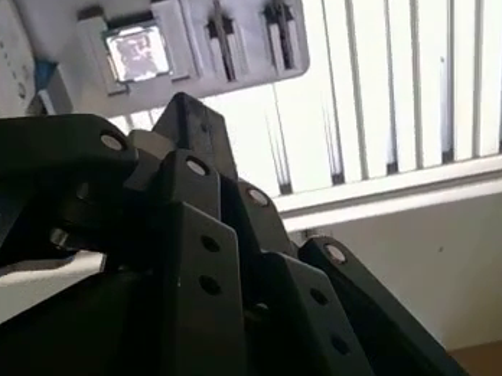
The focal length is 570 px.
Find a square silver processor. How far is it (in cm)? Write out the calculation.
Position in the image: (137, 55)
Endpoints: (110, 60), (165, 46)
Size in the image = √((165 − 110)² + (60 − 46)²) = 57 px
Real size ≈ 3.5 cm
Depth = focal length × real size / size in the image = 570 × 3.5 / 57 = 35.0 cm
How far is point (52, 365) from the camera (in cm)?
6.8
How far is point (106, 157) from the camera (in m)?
0.11
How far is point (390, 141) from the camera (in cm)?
40.7
